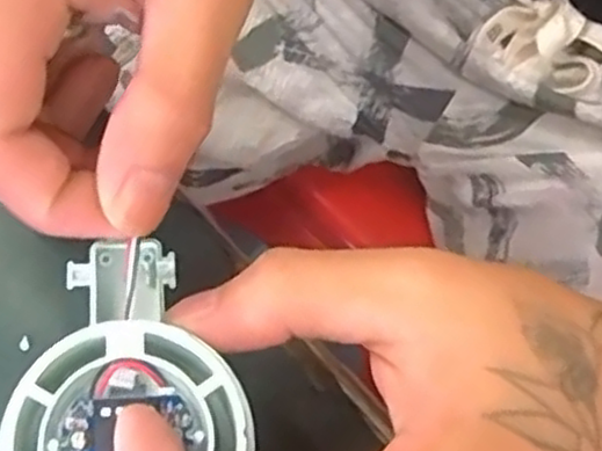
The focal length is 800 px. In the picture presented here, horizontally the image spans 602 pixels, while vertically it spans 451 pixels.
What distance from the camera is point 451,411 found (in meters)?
0.17

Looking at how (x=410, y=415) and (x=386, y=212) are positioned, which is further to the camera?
(x=386, y=212)

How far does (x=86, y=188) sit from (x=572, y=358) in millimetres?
122

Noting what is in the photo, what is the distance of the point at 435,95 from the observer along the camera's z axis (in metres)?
0.45

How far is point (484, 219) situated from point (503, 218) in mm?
16

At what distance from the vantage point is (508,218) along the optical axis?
447mm

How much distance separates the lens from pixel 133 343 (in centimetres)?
18.9

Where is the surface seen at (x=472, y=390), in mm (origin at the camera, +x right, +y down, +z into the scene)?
(36, 35, 178)

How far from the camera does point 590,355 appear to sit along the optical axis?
0.20 meters

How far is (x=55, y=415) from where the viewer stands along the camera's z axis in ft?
0.59

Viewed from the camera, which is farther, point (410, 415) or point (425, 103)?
point (425, 103)

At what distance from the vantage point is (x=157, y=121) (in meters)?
0.19

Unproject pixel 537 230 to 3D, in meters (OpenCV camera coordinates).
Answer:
(0.120, 0.002, 0.424)

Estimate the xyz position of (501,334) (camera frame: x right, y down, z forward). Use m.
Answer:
(0.045, 0.024, 0.189)

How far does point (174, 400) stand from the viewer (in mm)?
188

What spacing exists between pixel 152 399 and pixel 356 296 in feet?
0.18

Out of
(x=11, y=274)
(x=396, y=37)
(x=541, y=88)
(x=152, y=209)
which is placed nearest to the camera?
(x=152, y=209)

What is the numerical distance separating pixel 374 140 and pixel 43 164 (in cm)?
31.4

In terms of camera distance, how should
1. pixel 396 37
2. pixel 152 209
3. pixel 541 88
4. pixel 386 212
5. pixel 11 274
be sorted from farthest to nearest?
pixel 386 212, pixel 396 37, pixel 541 88, pixel 11 274, pixel 152 209

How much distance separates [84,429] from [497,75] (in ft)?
0.95

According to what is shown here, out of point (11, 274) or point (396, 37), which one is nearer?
point (11, 274)

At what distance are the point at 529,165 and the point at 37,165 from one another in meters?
0.31

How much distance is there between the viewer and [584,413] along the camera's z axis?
0.18 m
